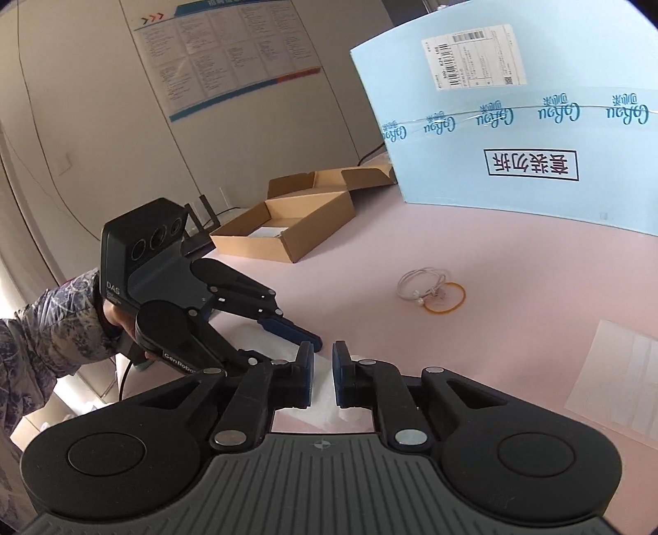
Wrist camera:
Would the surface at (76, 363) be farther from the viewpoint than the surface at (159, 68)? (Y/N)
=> N
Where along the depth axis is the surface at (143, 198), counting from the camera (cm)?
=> 139.8
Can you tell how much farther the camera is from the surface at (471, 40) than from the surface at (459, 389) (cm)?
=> 16.6
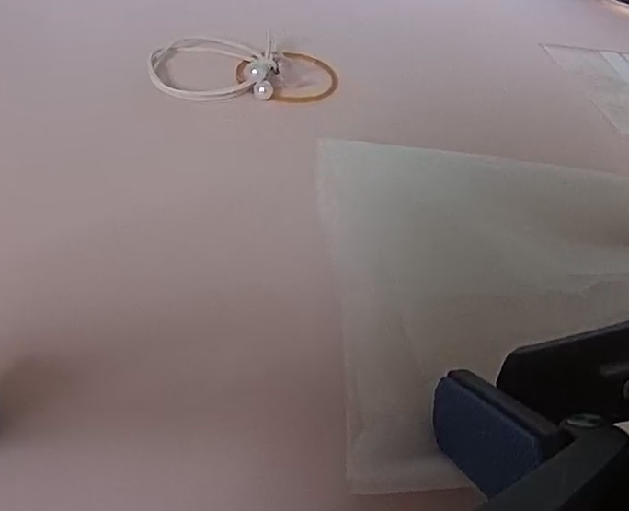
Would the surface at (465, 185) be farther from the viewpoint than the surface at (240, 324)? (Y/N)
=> Y
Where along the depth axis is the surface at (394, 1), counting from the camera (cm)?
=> 37.1
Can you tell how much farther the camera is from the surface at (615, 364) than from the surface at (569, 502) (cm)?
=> 3.9
